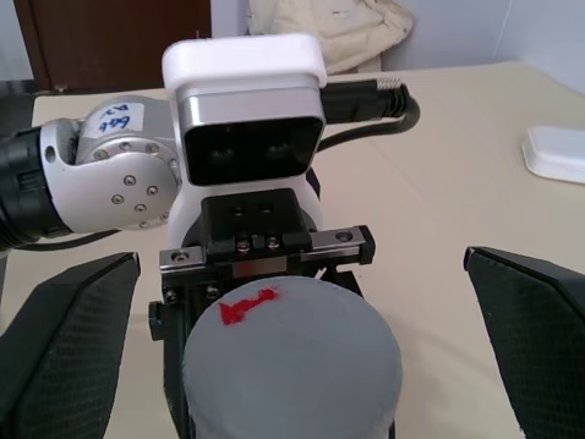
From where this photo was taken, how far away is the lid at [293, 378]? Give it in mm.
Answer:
98 mm
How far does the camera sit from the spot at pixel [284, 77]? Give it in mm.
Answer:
138 mm
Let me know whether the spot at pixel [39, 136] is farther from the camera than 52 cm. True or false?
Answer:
false
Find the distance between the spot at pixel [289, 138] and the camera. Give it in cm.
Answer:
14.8 cm
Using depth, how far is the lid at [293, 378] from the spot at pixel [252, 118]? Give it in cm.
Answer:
7.1 cm
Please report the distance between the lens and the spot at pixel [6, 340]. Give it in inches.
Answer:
2.5 in
